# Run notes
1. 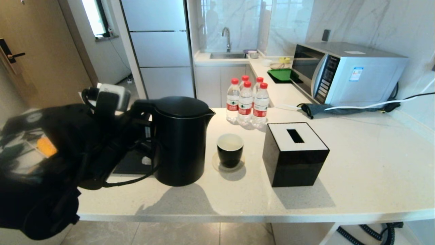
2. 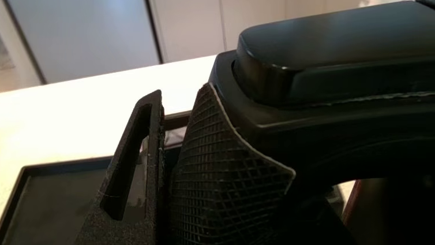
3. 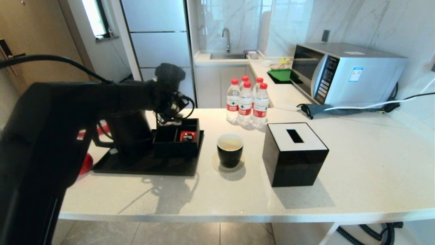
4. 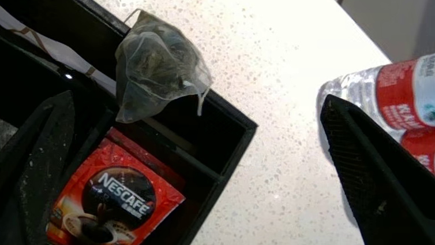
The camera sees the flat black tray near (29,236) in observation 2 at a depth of 0.39 m.
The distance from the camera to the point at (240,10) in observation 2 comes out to 1.88 m.
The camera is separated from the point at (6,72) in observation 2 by 2.49 m.
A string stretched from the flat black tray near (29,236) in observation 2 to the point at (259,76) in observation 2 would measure 0.41 m.
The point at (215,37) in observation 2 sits 1.98 m from the camera.
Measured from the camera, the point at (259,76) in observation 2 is 0.07 m away.
